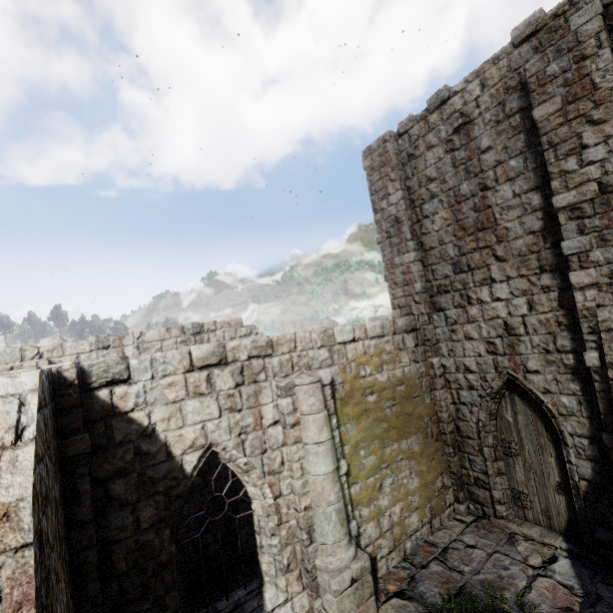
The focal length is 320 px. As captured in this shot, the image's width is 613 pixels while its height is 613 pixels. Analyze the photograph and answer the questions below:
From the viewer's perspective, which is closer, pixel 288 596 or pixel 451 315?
pixel 288 596

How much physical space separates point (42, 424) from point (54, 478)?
859mm

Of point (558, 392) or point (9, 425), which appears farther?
point (558, 392)

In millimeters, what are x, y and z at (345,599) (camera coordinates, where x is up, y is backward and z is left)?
(-5630, -6091, -762)

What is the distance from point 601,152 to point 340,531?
9036mm

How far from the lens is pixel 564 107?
648 centimetres

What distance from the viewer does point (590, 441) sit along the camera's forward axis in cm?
690

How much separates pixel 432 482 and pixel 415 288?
5672mm

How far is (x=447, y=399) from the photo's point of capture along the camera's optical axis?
31.8 feet

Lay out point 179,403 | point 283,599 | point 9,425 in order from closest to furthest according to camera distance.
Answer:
point 9,425 → point 179,403 → point 283,599

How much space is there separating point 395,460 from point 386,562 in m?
2.29

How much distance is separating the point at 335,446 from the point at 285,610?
123 inches

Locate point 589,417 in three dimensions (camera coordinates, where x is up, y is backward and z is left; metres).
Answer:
(-2.43, -6.88, -6.18)

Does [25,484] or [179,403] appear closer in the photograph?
[25,484]

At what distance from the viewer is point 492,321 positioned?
27.6 feet

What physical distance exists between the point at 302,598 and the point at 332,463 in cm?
268

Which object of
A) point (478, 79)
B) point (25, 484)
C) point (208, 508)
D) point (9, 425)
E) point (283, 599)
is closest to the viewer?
point (25, 484)

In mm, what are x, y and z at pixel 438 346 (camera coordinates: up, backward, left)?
(-1257, -9852, -4112)

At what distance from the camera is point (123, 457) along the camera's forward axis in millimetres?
5184

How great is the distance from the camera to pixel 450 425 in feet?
31.4

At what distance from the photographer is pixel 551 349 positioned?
7.36m

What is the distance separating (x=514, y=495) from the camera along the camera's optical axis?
8580mm

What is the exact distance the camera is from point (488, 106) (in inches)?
315
